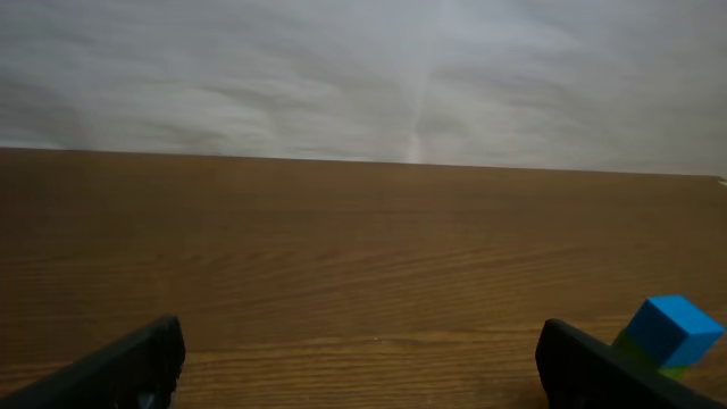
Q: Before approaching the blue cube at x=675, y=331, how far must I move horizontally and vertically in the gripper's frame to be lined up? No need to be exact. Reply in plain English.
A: The sideways and vertical offset from the gripper's axis to the blue cube at x=675, y=331 is 168 millimetres to the right and 75 millimetres down.
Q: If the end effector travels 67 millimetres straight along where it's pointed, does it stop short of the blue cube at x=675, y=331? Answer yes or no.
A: yes
